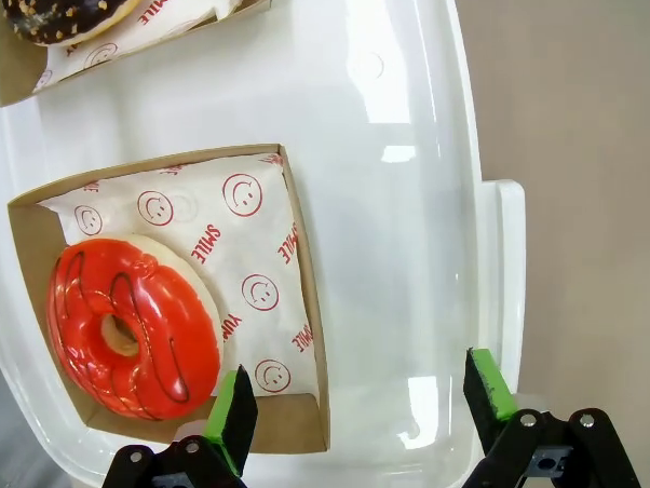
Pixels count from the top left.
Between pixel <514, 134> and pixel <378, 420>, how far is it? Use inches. Roughly 5.9 in in a straight line.
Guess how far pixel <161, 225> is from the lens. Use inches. It's 6.4 in away.
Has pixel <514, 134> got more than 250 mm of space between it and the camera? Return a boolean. false
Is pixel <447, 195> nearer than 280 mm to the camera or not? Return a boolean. true
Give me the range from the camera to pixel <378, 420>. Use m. About 0.183 m from the camera.
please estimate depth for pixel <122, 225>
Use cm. 16.5 cm or so.
